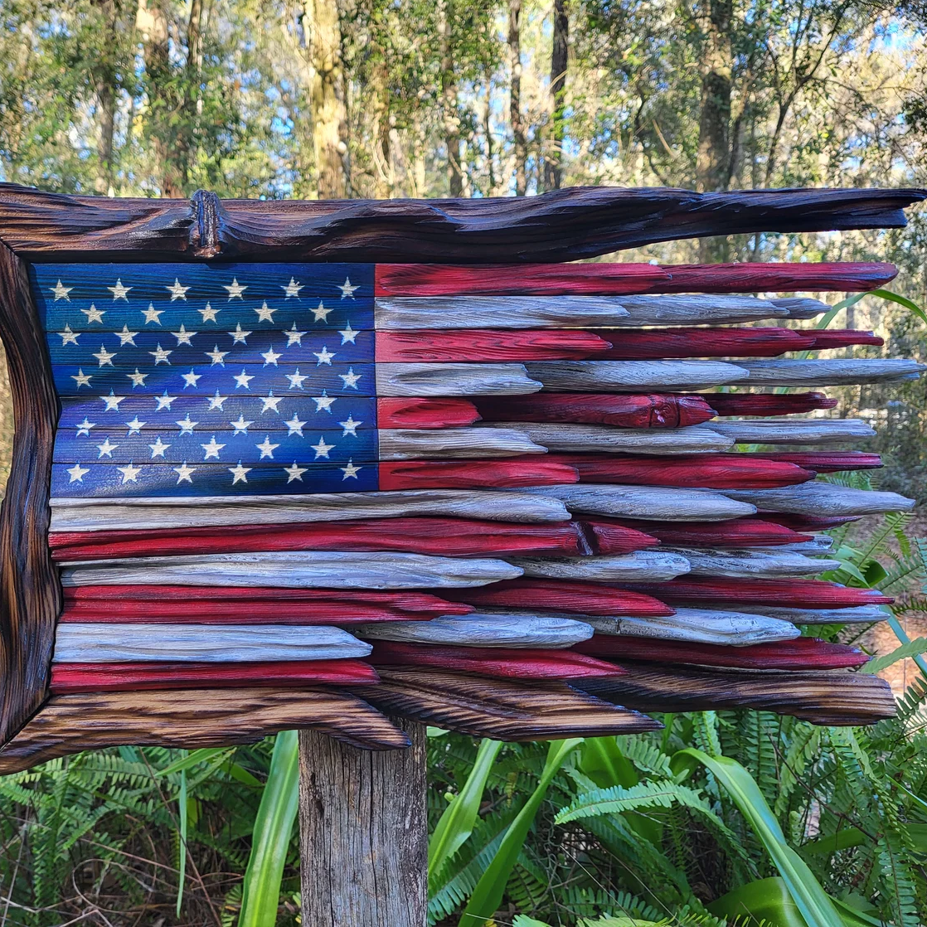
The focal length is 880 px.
1. Can I get the width of the wooden plank located at <297, 570>?
3.1 centimetres
2. Is the wooden plank located at <297, 570> bigger than the red stripe located at <329, 536>, or the other way around?
the red stripe
3. length the weathered gray wood slat located at <299, 508> please
47.8 centimetres
4. What's the camera depth reading for the weathered gray wood slat located at <299, 508>?
83.0 centimetres
